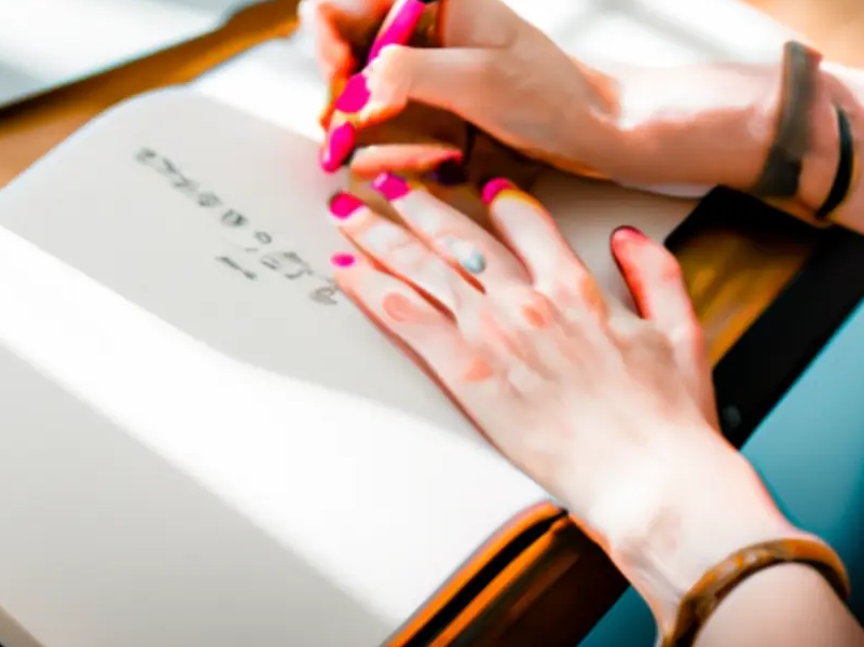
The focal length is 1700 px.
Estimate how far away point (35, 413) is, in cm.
49.7
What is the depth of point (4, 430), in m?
0.49
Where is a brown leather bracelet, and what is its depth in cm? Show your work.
Pixel: (791, 123)
Edges: (776, 198), (806, 45)
Span in the image = √((806 - 776)² + (198 - 45)²) = 156 px
Real span ≈ 5.3 cm
Depth = focal length × real span / span in the image = 1700 × 5.3 / 156 = 57.8 cm
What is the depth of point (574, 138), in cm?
56.9
